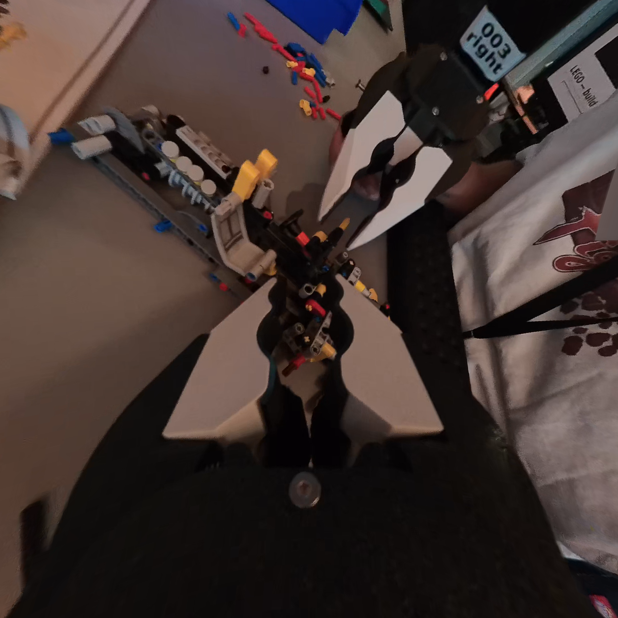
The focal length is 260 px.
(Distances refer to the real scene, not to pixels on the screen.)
Q1. Say how far the spot at pixel <304, 4> is from the spot at pixel <566, 380>. Roughly is fine. Reply in plain English.
A1. distance from the spot at pixel <304, 4> to the spot at pixel <566, 380> is roughly 51 cm

Q2. Say how far the spot at pixel <88, 201> is from the spot at pixel <218, 174>. Roughly is fine. Reply in plain English.
A2. distance from the spot at pixel <88, 201> to the spot at pixel <218, 174> is roughly 7 cm

Q3. Say how far the spot at pixel <444, 59> is from the spot at pixel <290, 261>. Roughly is fine. Reply in plain English.
A3. distance from the spot at pixel <444, 59> to the spot at pixel <290, 261> is roughly 19 cm

Q4. what is distance of the spot at pixel <290, 261> to the camera
Roughly is fine. Reply in plain English.
A4. Relative to the camera, the spot at pixel <290, 261> sits at a depth of 17 cm.

